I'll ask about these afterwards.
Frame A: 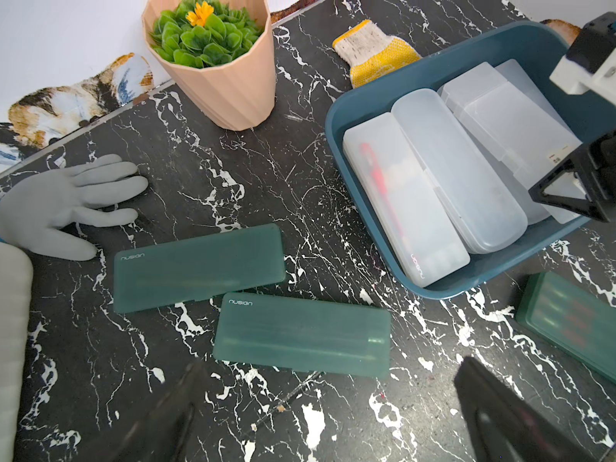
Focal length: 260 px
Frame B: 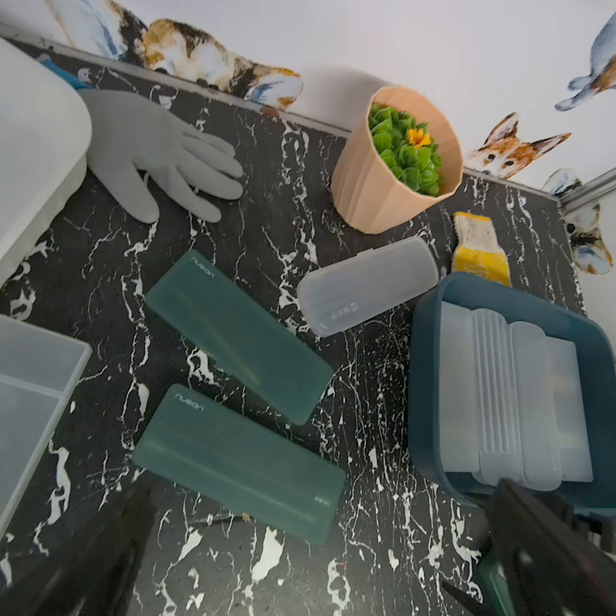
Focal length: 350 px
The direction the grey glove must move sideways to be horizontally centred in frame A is right.
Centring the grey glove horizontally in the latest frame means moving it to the right.
